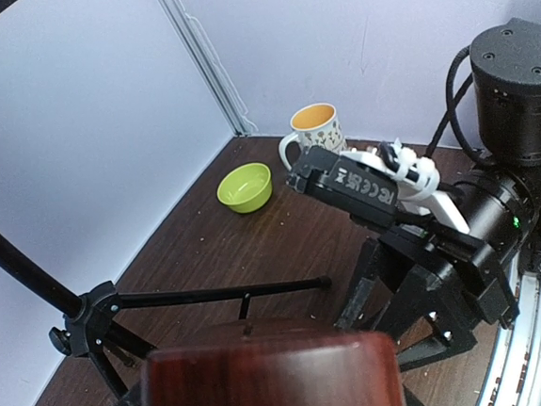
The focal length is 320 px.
### Give me the range from the camera to the spot at x=33, y=21. (in centimeters) Number only.
44.2

### Camera-wise, the spot at x=52, y=154 or the spot at x=481, y=223, which is closer?
spot at x=481, y=223

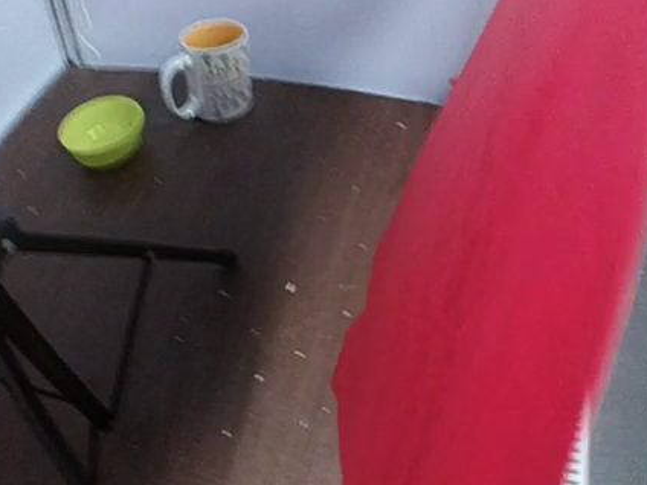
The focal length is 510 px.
### Give me the range from the camera to the mug near x=211, y=69. (in centimeters) Number only.
62.5

### Camera-wise, the bowl near x=101, y=130 or the spot at x=87, y=363, which is closer?
spot at x=87, y=363

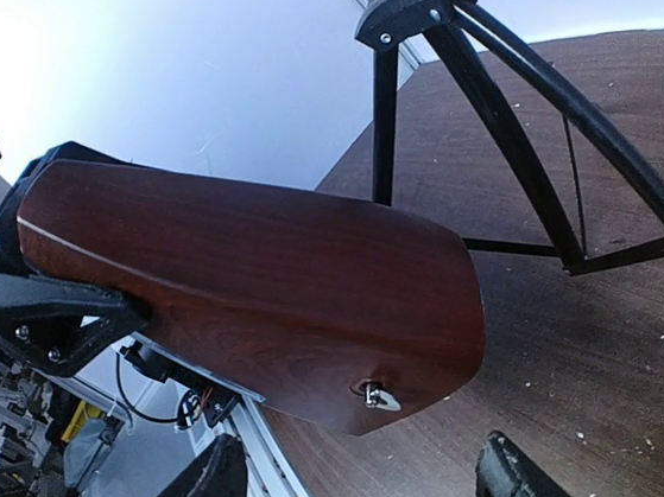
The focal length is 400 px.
### Give me the range from the camera to the small metal catch near x=380, y=397. (in centimeters) Number only.
16.2

### Camera-wise, the spot at x=327, y=310 or the spot at x=82, y=469, which is closer?
spot at x=327, y=310

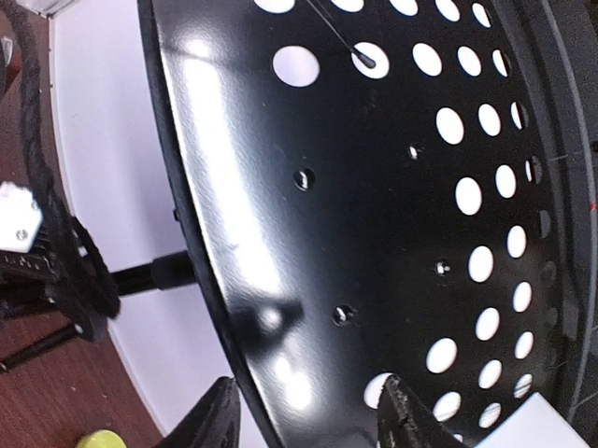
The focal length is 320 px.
### Give me the range from the camera to the desk near x=374, y=187. (in centimeters) Number only.
14.4

### Camera-wise, the spot at x=355, y=375 or the spot at x=157, y=195, which is closer?
spot at x=355, y=375

